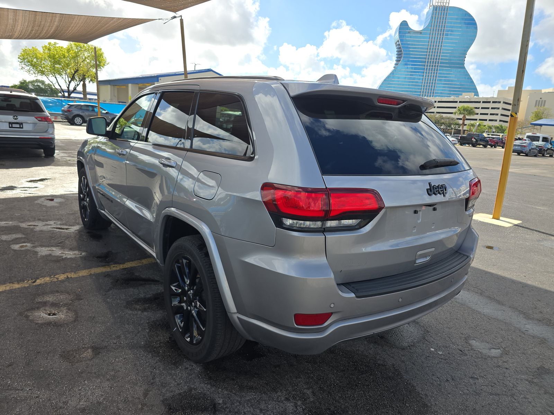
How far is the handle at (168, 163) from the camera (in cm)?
231.8
